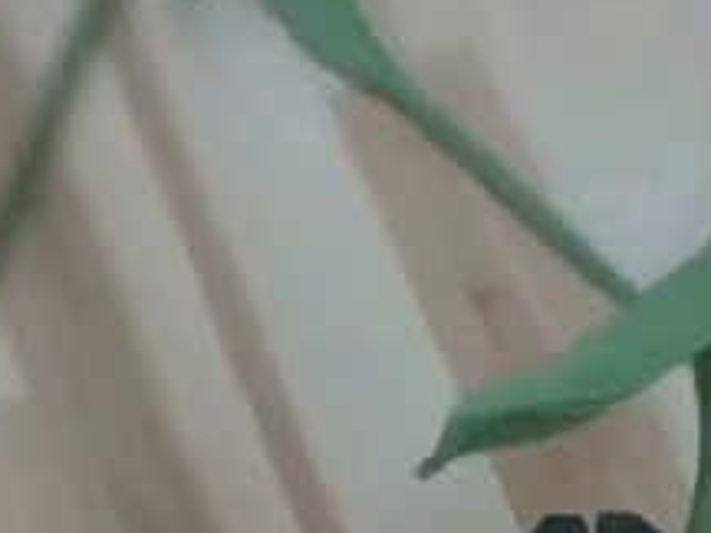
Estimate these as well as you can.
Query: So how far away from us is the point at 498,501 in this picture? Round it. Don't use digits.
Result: Twenty-three centimetres
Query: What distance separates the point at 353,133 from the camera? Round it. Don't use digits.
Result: Twenty-six centimetres
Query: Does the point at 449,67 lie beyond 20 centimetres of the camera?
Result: Yes
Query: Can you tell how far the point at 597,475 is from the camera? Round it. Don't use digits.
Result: Twenty-three centimetres
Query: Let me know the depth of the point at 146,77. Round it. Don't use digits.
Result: Twenty-six centimetres
